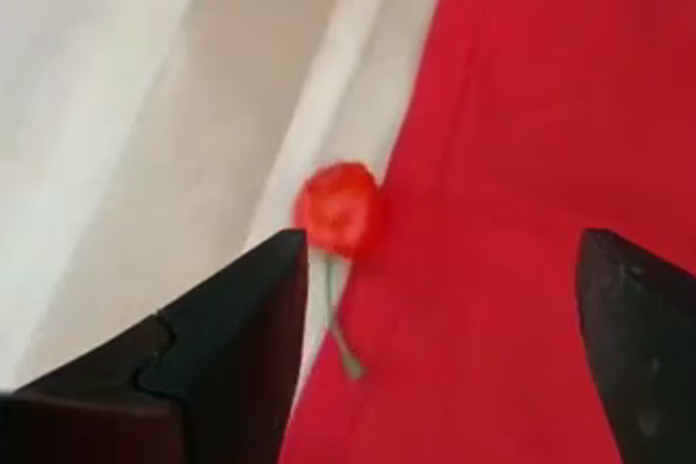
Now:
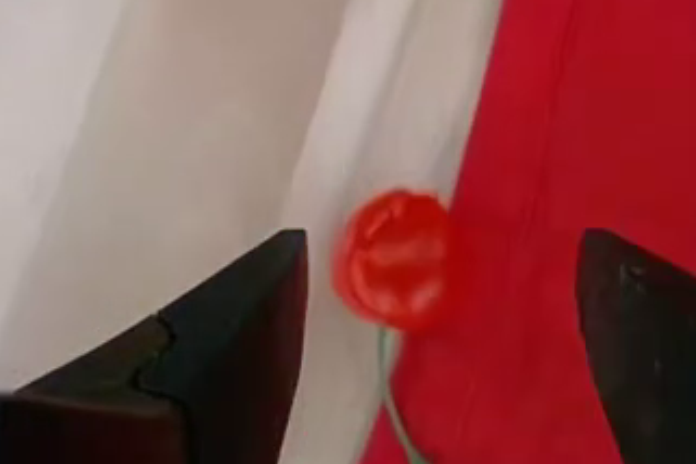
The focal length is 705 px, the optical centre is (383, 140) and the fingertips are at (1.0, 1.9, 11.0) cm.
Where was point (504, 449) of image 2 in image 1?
[416, 352]
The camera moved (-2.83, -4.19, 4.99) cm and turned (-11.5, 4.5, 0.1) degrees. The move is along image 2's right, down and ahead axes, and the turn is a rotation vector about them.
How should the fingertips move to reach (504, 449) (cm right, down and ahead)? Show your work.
In image 1: (416, 352)
Lens distortion: small
Corrected for the turn = (416, 352) rotated by (11.5, -4.5, -0.1) degrees = (360, 204)
Parallax in y = 204 - 449 = -245 px
Pixels from centre = 204 - 140 = 64 px
Depth = (focal length * move down - pixels from centre * move ahead) / parallax = (705 * (-4.19) - 64 * 4.99) / (-245) = (-2953.95 - 319.36) / (-245) = -3273.31 / (-245) = 13.4 cm
Right of the camera = (x - centre x) * depth / focal length = (504 - 383) * 13.4 / 705 = 2.3 cm
Down from the camera = (y - centre y) * depth / focal length = (449 - 140) * 13.4 / 705 = 5.9 cm
Offset = (right, down, depth) - fingertips = (2.3, 5.9, 13.4) - (1.0, 1.9, 11.0) = (1.3, 4.0, 2.4) cm
Between the fingers? no
